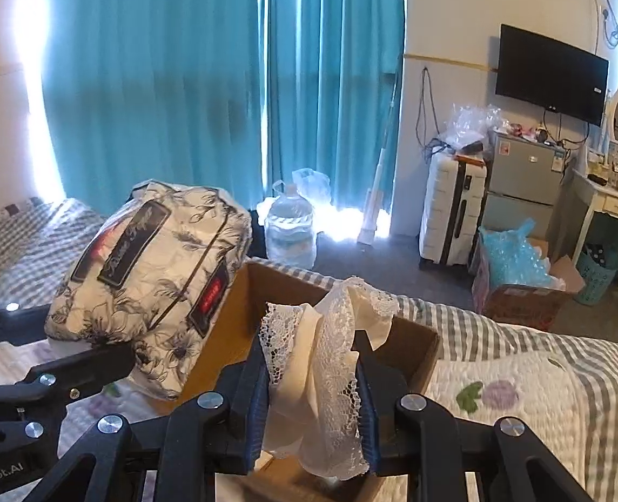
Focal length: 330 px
Question: the depth at the spot at <47, 344>?
Answer: 14.4 inches

Question: how far away is the spot at <230, 95> from the camera in this shot
Answer: 69.3 inches

Question: distance from camera to the spot at <490, 48>?
Answer: 56.2 inches

Question: Which is the more distant of the spot at <44, 326> and the spot at <219, 139>?
Answer: The spot at <219, 139>

Question: Estimate how far from the lens the spot at <506, 326> is.
Answer: 18.9 inches

